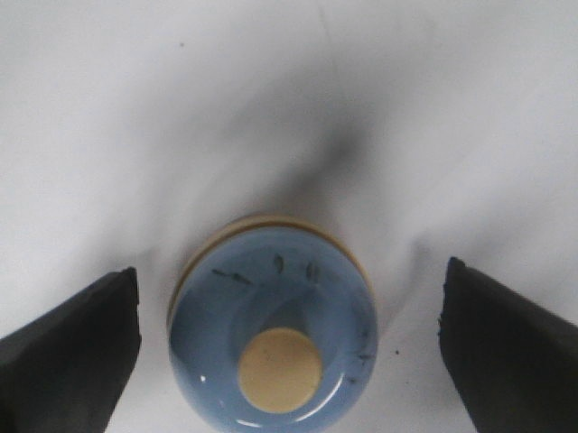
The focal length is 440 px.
farthest of point <525, 380> and point <293, 14>	point <293, 14>
d(point <163, 155>, point <525, 380>)	0.111 m
point <163, 155> depth (from camera)	0.140 m
point <481, 65> depth (from camera)	0.146 m
point <107, 35> camera range	0.138 m
camera depth of point <175, 80>	0.139 m
point <159, 234> camera range	0.141 m
